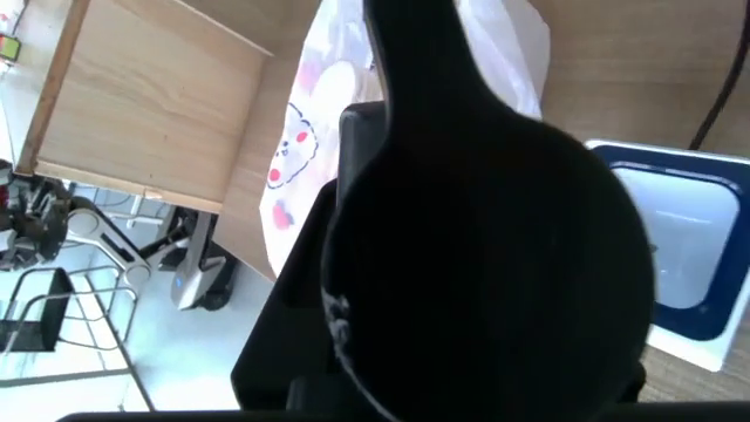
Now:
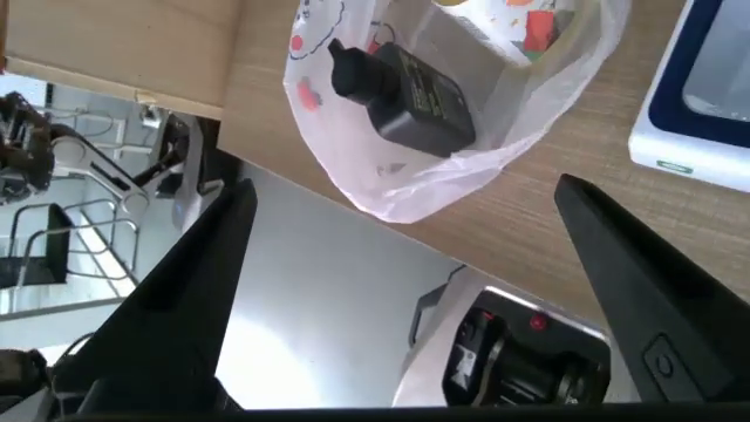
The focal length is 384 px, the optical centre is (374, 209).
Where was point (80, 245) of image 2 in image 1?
[77, 311]
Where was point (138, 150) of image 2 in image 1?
[150, 221]
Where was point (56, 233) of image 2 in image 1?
[56, 299]
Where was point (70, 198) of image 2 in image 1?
[77, 264]
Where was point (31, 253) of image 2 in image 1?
[26, 318]
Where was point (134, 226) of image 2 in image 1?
[133, 296]
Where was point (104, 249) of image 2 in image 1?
[101, 316]
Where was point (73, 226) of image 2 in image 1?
[74, 292]
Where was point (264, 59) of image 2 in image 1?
[261, 166]
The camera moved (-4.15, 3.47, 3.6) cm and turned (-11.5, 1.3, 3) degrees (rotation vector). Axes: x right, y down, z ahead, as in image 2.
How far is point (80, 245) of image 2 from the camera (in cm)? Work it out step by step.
Same point in image 1: (77, 311)
Lens distortion: small
With the camera's turn undone = (77, 311) rotated by (11.5, -1.3, -3) degrees = (78, 248)
Shift in y = 248 - 245 = 3 px, too small to triangulate
Depth by eye: about 273.1 cm
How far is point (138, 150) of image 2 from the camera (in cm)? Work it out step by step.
Same point in image 1: (150, 221)
Lens distortion: small
With the camera's turn undone = (150, 221) rotated by (11.5, -1.3, -3) degrees = (135, 155)
Shift in y = 155 - 150 = 5 px, too small to triangulate
Depth by eye: about 236.4 cm
